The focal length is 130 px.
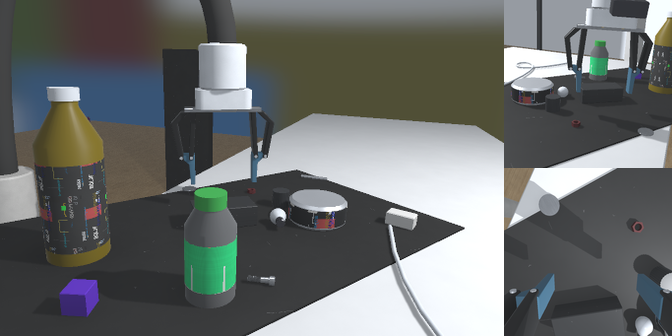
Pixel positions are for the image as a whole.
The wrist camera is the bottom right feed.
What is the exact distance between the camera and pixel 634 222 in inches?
6.76

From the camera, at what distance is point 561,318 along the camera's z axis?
16.4 centimetres

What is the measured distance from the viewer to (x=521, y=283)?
0.18 m

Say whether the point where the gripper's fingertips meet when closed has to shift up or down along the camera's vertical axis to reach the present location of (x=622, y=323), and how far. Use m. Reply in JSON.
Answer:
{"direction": "down", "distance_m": 0.058}

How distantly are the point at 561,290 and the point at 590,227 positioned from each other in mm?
96

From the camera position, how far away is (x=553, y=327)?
0.17 meters

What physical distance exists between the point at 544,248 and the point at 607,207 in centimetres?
9.7

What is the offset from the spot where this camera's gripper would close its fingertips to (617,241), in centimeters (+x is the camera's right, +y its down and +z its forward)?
(3.1, -4.6, 3.3)

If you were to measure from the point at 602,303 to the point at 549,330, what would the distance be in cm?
9.3

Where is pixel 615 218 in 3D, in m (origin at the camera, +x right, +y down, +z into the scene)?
(0.035, -0.042, 0.171)

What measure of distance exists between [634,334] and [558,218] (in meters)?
0.21

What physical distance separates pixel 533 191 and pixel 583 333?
187 mm

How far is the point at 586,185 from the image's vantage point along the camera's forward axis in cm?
16.2

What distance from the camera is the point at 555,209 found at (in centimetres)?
16.5

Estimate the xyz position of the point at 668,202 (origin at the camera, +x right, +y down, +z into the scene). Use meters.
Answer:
(0.101, -0.062, 0.169)

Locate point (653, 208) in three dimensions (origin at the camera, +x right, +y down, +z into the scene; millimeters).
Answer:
(82, -55, 170)

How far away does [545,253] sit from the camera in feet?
0.58

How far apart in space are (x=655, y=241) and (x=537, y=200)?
0.16 m

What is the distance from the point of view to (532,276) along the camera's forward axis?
0.18 m

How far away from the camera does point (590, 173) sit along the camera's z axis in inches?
6.38
